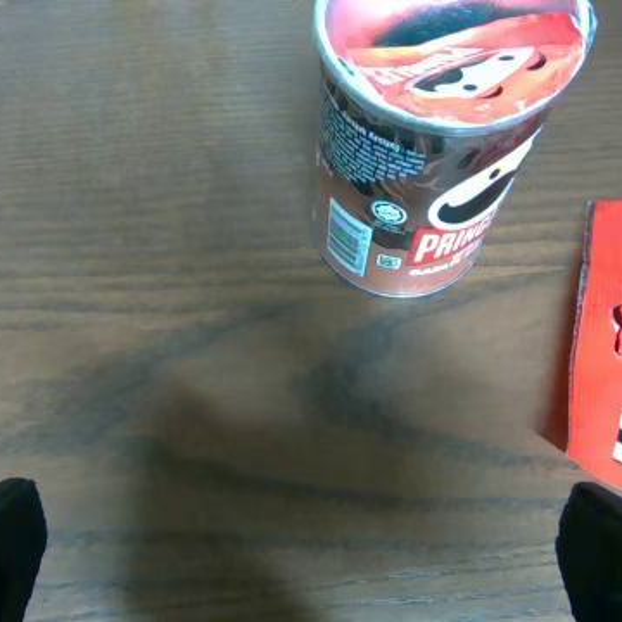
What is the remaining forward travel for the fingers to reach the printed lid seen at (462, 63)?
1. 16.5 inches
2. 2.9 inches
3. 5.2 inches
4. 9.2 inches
2
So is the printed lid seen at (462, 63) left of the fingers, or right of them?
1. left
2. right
2
